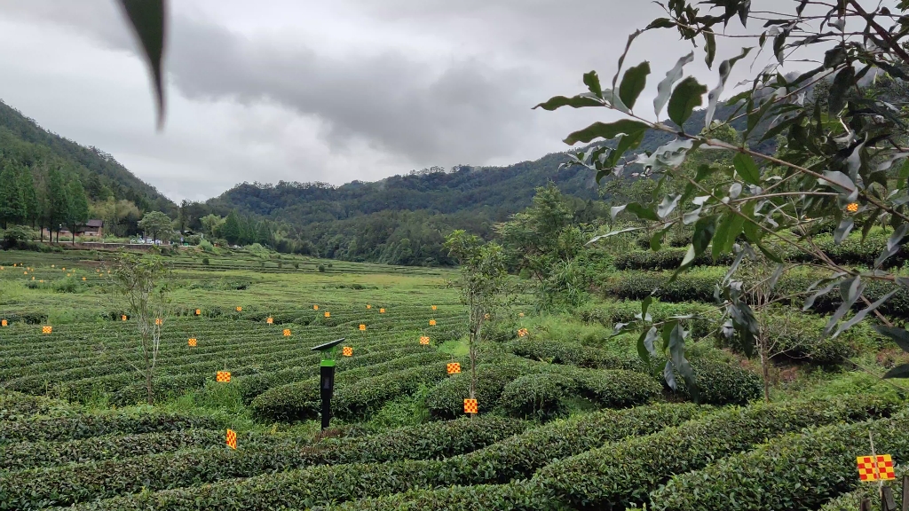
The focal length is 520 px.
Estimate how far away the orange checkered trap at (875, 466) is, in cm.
304.3
